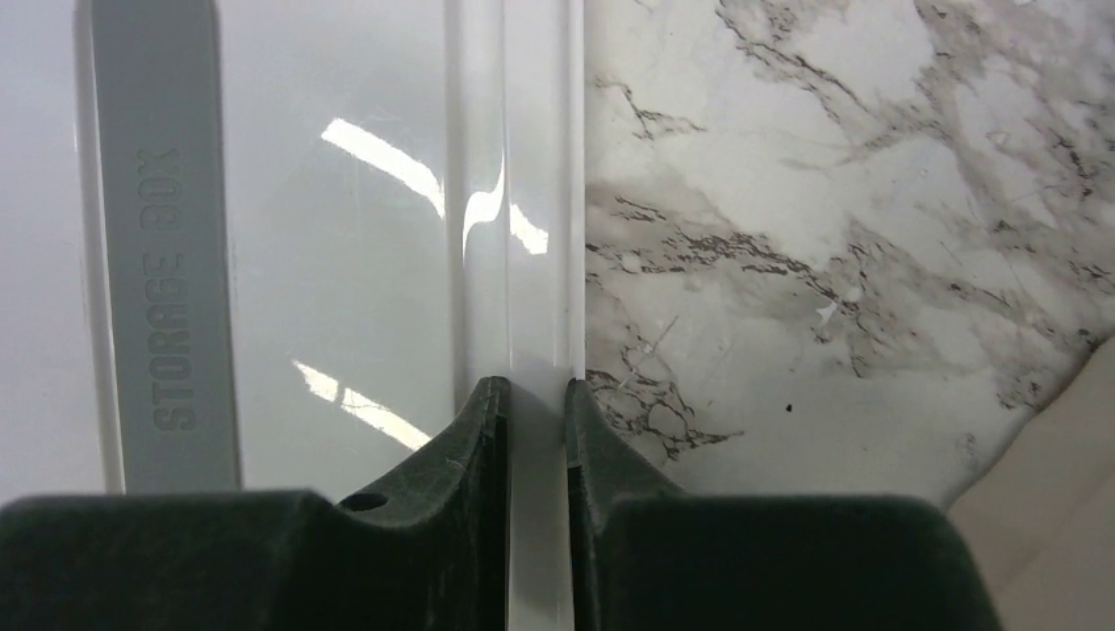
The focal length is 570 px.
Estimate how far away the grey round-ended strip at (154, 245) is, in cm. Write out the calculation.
Physical span ~ 3.3 cm
Endpoints: (106, 248), (225, 241)
Span in pixels = sqrt((225 - 106)**2 + (248 - 241)**2) = 119 px
Distance = focal length * physical span / span in pixels = 570 * 3.3 / 119 = 15.8 cm
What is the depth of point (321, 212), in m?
0.16
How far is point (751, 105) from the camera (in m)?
0.16
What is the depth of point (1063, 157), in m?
0.17
